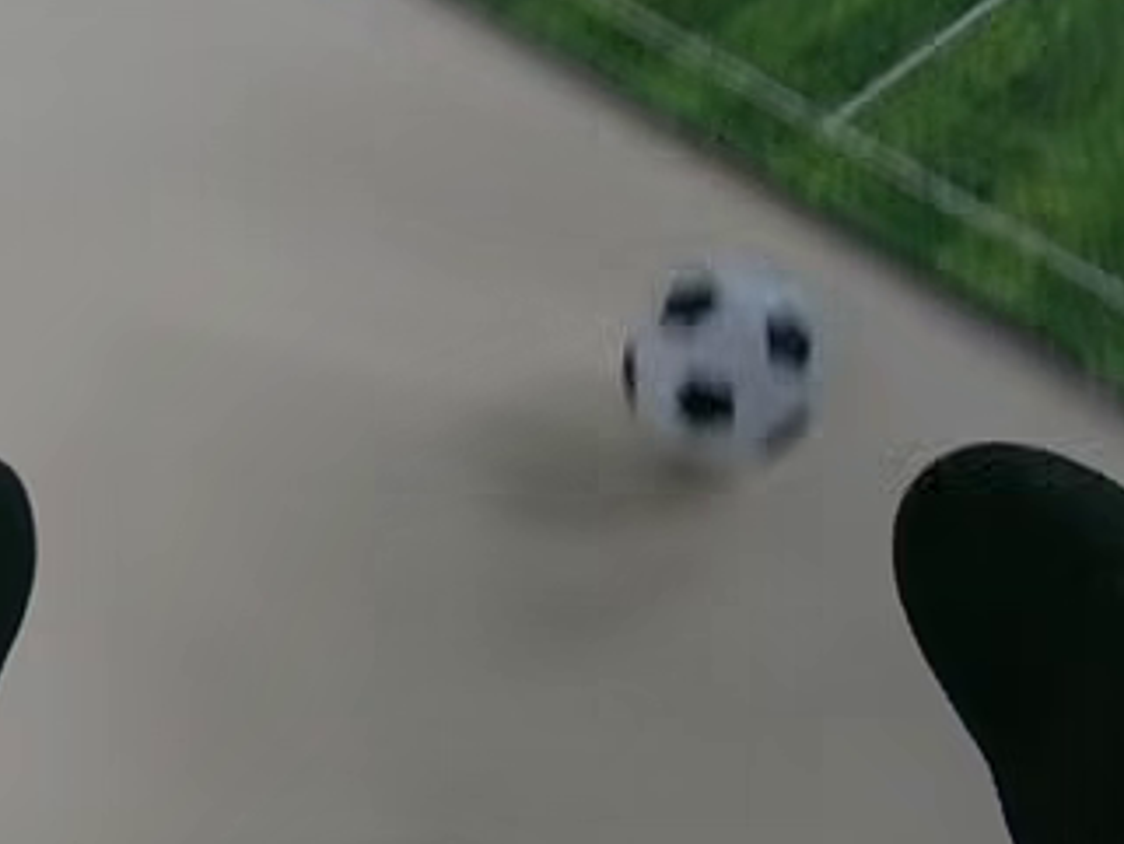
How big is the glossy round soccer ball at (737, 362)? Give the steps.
Actual size ~ 2.3 cm
Opposite edges: (625, 362), (821, 362)
Size in pixels = 821 - 625 = 196 px
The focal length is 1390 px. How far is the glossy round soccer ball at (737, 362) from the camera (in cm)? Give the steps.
Distance from the camera = focal length * actual size / size in pixels = 1390 * 2.3 / 196 = 16.3 cm
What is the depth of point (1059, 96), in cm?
21.0
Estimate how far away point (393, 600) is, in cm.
15.4
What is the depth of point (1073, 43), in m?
0.218
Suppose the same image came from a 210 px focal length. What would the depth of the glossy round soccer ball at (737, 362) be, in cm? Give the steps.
Distance from the camera = focal length * actual size / size in pixels = 210 * 2.3 / 196 = 2.5 cm
